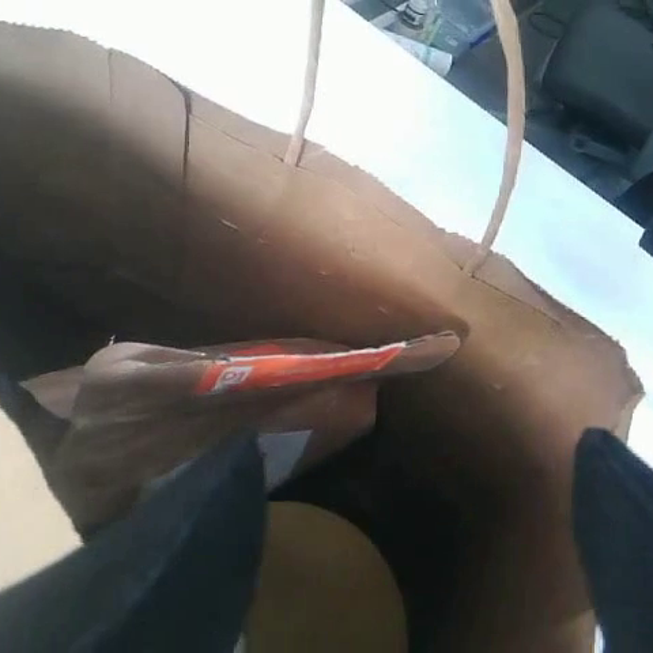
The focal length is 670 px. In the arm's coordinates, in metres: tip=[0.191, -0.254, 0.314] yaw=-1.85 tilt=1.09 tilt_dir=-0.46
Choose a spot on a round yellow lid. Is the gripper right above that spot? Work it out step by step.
Round yellow lid: pixel (319, 585)
Spot straight below the gripper: (281, 643)
Error right in the image ≈ 0.010 m
Error up in the image ≈ 0.020 m
Image right, in the arm's axes = (cos(yaw), sin(yaw)) = (cos(-1.85), sin(-1.85)) = (-0.276, -0.961)
Image up, in the arm's axes = (-sin(yaw), cos(yaw)) = (0.961, -0.276)
Move = error right * image right + error up * image up = 0.010 * (-0.276, -0.961) + 0.020 * (0.961, -0.276) = (0.016, -0.015) m
Goal = tip + move = (0.191, -0.254) + (0.016, -0.015) = (0.207, -0.269) m
Distance to move = sqrt(0.016^2 + (-0.015)^2) = 0.022 m
Lined up (within 0.02 m)? 0.022 >= 0.02, so no
